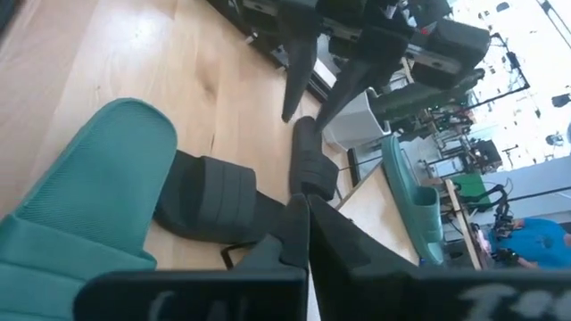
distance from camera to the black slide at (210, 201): 31 cm
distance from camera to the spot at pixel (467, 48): 19 cm
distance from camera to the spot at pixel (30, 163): 23 cm
